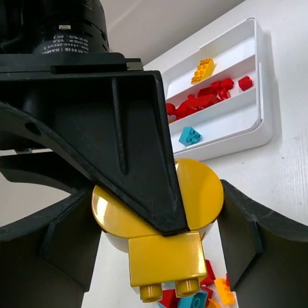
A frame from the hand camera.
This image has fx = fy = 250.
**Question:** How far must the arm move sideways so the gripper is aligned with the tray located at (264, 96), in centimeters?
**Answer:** right 15.4 cm

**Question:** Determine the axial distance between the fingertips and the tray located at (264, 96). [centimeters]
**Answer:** 23.6 cm

